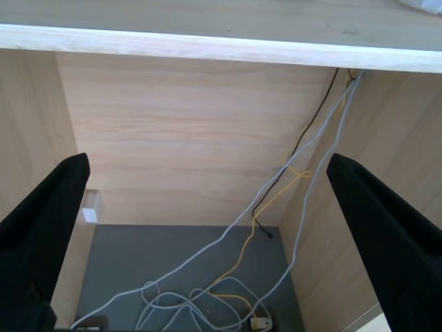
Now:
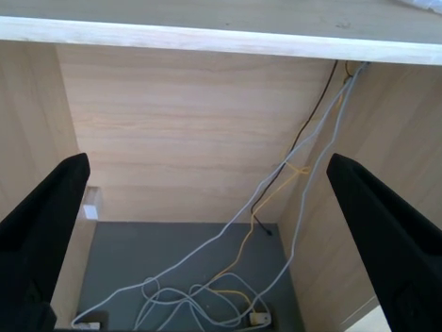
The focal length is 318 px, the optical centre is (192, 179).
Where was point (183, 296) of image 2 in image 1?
[183, 300]
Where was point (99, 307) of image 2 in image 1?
[98, 312]
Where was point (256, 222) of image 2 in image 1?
[257, 225]
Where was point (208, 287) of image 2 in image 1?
[209, 291]
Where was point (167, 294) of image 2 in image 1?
[167, 299]
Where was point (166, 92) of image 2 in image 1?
[166, 95]
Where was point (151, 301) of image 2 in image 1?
[150, 305]
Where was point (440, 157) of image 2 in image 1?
out of view
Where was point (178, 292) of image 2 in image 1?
[178, 297]
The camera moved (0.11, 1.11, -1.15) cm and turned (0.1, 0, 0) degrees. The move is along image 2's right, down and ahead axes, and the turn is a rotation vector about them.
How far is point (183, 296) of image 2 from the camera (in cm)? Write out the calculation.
Match in image 1: (183, 300)
Lens distortion: small
Without the rotation = (183, 300) rotated by (-0.1, 0, 0) degrees = (183, 301)
Shift in y = 301 - 296 = 5 px, too small to triangulate
Estimated depth ≈ 107.3 cm
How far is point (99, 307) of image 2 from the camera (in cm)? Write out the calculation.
Match in image 1: (98, 312)
Lens distortion: small
Without the rotation = (98, 312) rotated by (-0.1, 0, 0) degrees = (98, 313)
Shift in y = 313 - 307 = 6 px, too small to triangulate
Estimated depth ≈ 103.8 cm
